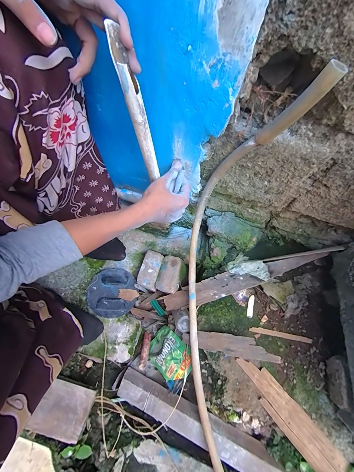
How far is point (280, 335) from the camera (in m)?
0.50
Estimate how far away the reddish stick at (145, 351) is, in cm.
56.6
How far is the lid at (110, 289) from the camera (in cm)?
57.0
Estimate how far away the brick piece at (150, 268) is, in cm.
58.8
